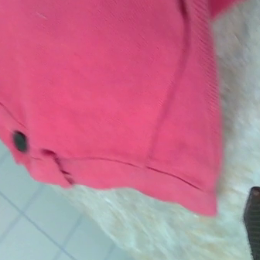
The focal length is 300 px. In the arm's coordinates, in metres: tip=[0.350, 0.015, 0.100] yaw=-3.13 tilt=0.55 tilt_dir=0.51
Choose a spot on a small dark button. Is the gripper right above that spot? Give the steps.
Small dark button: pixel (20, 140)
Spot straight below the gripper: (187, 67)
Offset right in the picture ~ -0.136 m
Offset up in the picture ~ -0.121 m
Picture right, in the arm's axes = (cos(yaw), sin(yaw)) = (cos(-3.13), sin(-3.13)) = (-1.000, -0.012)
Picture up, in the arm's axes = (-sin(yaw), cos(yaw)) = (0.012, -1.000)
Move = offset right * picture right + offset up * picture up = -0.136 * (-1.000, -0.012) + (-0.121) * (0.012, -1.000) = (0.135, 0.123) m
Goal = tip + move = (0.350, 0.015) + (0.135, 0.123) = (0.485, 0.138) m
Length of the move = sqrt(0.135**2 + 0.123**2) = 0.183 m
Lined up (within 0.02 m)? 0.183 >= 0.02, so no
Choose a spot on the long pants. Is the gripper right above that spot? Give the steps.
Long pants: pixel (74, 44)
Spot straight below the gripper: (187, 67)
Offset right in the picture ~ -0.069 m
Offset up in the picture ~ -0.005 m (measured in the arm's xy plane; from this camera angle, the point appears above the landing spot)
Picture right, in the arm's axes = (cos(yaw), sin(yaw)) = (cos(-3.13), sin(-3.13)) = (-1.000, -0.012)
Picture up, in the arm's axes = (-sin(yaw), cos(yaw)) = (0.012, -1.000)
Move = offset right * picture right + offset up * picture up = -0.069 * (-1.000, -0.012) + (-0.005) * (0.012, -1.000) = (0.069, 0.006) m
Goal = tip + move = (0.350, 0.015) + (0.069, 0.006) = (0.419, 0.021) m
Length of the move = sqrt(0.069**2 + 0.006**2) = 0.069 m
Lined up (within 0.02 m)? 0.069 >= 0.02, so no
